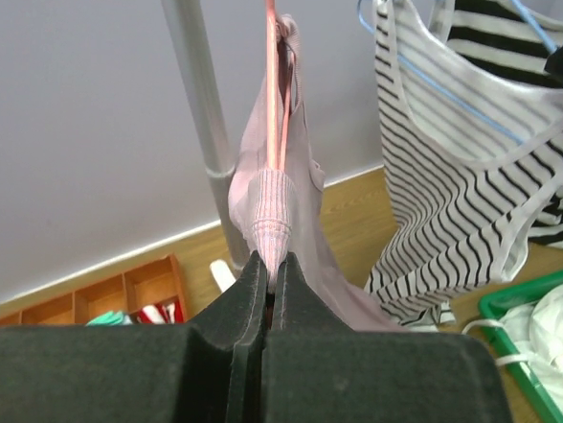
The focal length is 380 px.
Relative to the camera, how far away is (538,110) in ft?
1.022

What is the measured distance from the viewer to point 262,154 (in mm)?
167

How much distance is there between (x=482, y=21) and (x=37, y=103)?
0.595 metres

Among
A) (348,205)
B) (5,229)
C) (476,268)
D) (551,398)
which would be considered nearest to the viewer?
(476,268)

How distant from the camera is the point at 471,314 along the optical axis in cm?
57.5

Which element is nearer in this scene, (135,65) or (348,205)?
(135,65)

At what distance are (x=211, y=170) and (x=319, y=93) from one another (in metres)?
0.413

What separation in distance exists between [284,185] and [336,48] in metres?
0.532

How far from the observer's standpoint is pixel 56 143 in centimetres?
55.0

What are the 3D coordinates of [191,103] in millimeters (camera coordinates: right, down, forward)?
(-60, -72, 252)

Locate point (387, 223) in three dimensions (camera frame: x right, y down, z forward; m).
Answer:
(0.202, 0.024, 0.709)

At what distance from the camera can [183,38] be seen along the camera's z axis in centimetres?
22.0

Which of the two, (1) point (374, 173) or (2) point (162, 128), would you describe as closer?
(2) point (162, 128)

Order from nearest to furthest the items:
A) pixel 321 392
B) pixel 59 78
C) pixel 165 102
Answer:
pixel 321 392 < pixel 59 78 < pixel 165 102

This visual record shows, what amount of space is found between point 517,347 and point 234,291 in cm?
56.3

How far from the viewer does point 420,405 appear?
29 mm

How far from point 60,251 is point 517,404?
765 millimetres

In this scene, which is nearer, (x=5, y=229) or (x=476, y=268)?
(x=476, y=268)

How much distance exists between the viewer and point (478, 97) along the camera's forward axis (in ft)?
1.180

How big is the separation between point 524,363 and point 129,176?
25.09 inches

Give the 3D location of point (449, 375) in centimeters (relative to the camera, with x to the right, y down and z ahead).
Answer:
(1.4, 1.4, 3.0)

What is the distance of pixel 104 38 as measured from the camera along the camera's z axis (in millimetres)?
480

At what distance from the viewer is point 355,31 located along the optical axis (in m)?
0.591
